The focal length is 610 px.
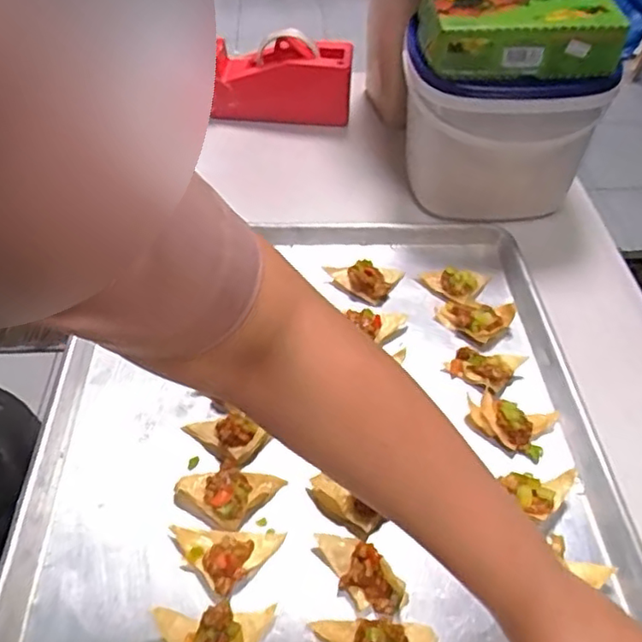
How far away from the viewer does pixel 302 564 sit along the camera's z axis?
0.459m

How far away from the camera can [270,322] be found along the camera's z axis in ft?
0.946

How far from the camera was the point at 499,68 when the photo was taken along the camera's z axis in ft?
2.041

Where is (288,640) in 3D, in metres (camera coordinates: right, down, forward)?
(-0.022, 0.220, 0.425)

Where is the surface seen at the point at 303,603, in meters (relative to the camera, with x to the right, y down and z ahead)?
(-0.013, 0.201, 0.438)

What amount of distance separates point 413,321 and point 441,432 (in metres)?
0.332

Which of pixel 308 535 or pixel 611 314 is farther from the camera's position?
pixel 611 314

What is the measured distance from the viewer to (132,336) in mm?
265

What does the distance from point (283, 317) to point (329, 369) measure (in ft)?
0.111

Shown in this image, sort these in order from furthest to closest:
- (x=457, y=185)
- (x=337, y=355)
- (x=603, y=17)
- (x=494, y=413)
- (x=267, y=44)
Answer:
(x=267, y=44), (x=457, y=185), (x=603, y=17), (x=494, y=413), (x=337, y=355)

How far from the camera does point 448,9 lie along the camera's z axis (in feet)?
2.090

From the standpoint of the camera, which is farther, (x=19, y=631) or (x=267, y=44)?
(x=267, y=44)

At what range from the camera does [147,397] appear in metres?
0.572

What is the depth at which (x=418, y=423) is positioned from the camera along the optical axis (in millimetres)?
309

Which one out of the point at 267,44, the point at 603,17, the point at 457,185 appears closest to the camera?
the point at 603,17

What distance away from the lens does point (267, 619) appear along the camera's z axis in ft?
1.414

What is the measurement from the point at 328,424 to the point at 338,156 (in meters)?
0.638

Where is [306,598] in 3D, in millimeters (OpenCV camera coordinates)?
(-11, 198, 441)

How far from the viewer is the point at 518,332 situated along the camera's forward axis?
0.638 metres

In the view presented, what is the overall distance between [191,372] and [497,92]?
47.7 cm

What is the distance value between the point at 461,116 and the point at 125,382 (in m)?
0.433

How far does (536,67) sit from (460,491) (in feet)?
1.600
